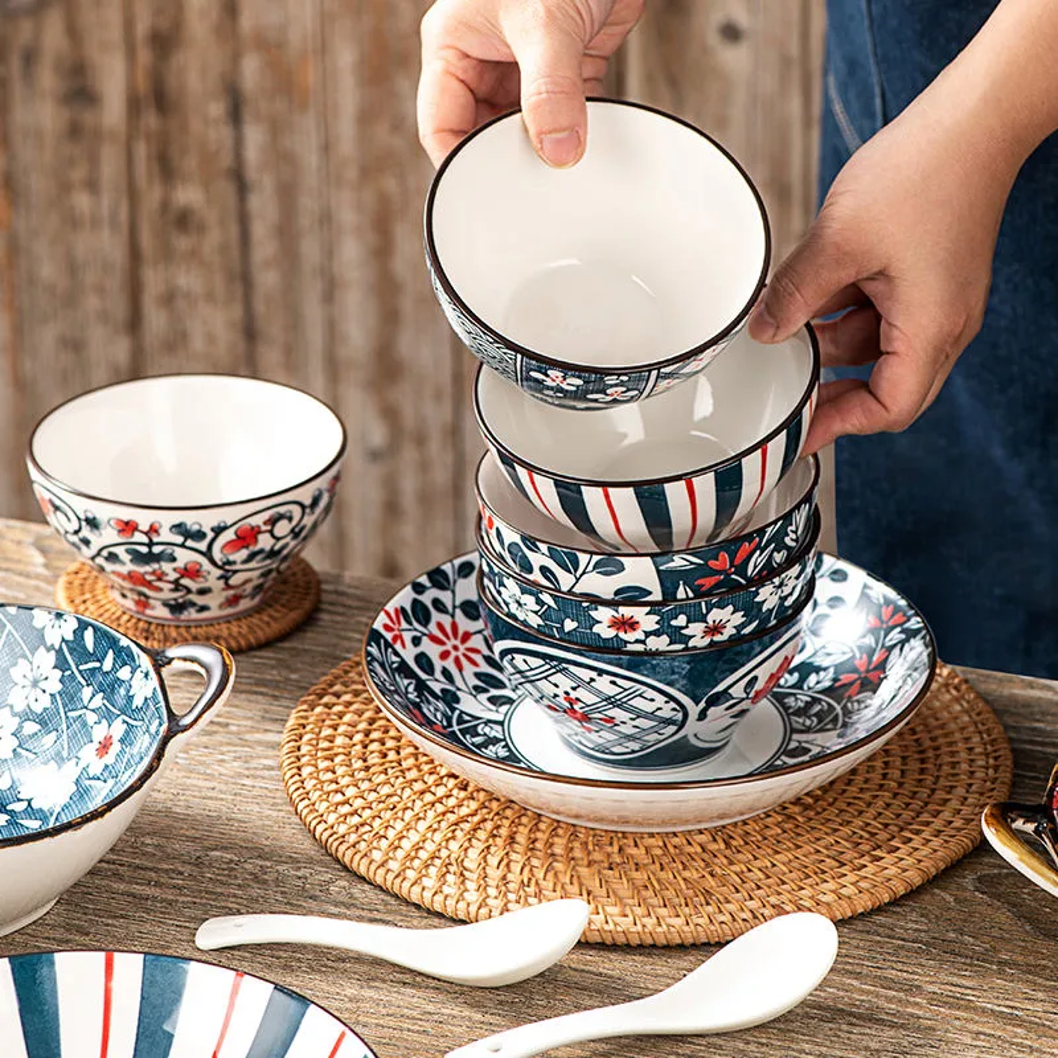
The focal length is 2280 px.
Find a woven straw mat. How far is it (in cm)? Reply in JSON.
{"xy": [646, 870], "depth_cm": 74.0}
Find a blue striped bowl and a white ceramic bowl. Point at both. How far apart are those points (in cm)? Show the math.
Blue striped bowl: pixel (660, 448), depth ~ 82.7 cm
White ceramic bowl: pixel (597, 255), depth ~ 80.3 cm
Gap across the image ~ 7.1 cm
Depth gap = 82.7 - 80.3 = 2.4 cm
Total distance = sqrt(gap across the image**2 + depth gap**2) = sqrt(7.1**2 + 2.4**2) = 7.5 cm
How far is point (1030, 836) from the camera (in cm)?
72.7
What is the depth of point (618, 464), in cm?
82.8
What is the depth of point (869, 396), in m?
0.84
